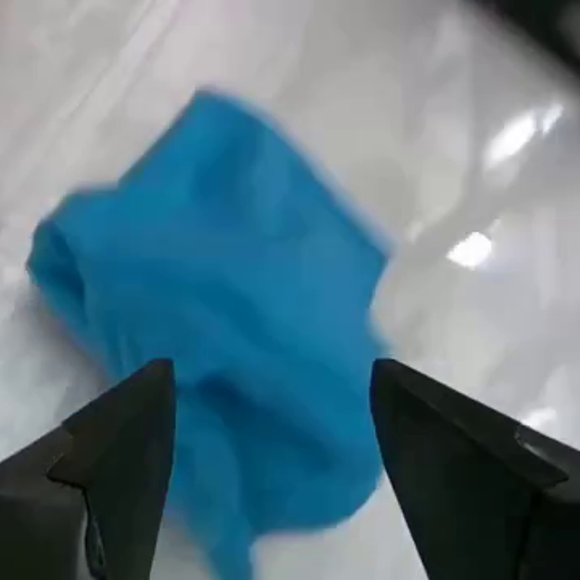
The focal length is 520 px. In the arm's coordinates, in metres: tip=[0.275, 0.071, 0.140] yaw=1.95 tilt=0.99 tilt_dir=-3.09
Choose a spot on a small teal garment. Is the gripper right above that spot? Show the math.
Small teal garment: pixel (168, 281)
Where the gripper would land: (99, 504)
Gap right in the image ≈ 0.000 m
Gap up in the image ≈ 0.071 m
Image right, in the arm's axes = (cos(yaw), sin(yaw)) = (cos(1.95), sin(1.95)) = (-0.370, 0.929)
Image up, in the arm's axes = (-sin(yaw), cos(yaw)) = (-0.929, -0.370)
Move = gap right · image right + gap up · image up = 0.000 · (-0.370, 0.929) + 0.071 · (-0.929, -0.370) = (-0.066, -0.026) m
Target = tip + move = (0.275, 0.071) + (-0.066, -0.026) = (0.209, 0.045) m
Distance to move = √((-0.066)² + (-0.026)²) = 0.071 m
Lined up (within 0.02 m)? 0.071 ≥ 0.02, so no
